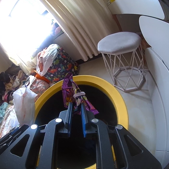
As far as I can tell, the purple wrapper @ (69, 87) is 134 mm from the camera.
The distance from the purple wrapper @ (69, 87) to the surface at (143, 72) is 693 mm.
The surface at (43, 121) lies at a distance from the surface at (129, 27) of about 1270 mm.
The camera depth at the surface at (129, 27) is 740 mm.
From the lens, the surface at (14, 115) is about 364 mm away.
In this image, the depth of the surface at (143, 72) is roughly 552 mm.
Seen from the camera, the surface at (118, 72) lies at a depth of 869 mm.
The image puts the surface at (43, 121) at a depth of 217 mm.
